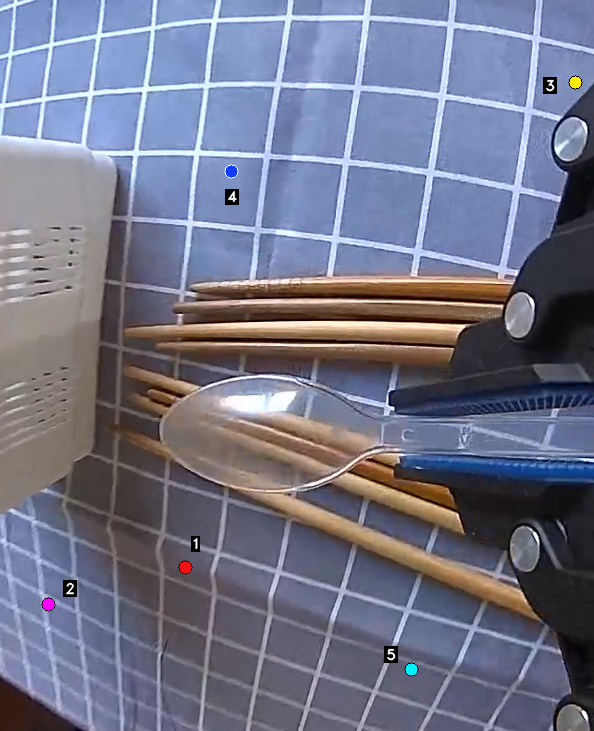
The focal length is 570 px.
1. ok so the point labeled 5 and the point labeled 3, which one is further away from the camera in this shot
The point labeled 5
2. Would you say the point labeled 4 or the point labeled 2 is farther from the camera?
The point labeled 2
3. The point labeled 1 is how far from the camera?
~25.0 cm
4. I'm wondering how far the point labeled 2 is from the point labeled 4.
~26.5 cm
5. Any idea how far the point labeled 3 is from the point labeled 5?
~23.9 cm
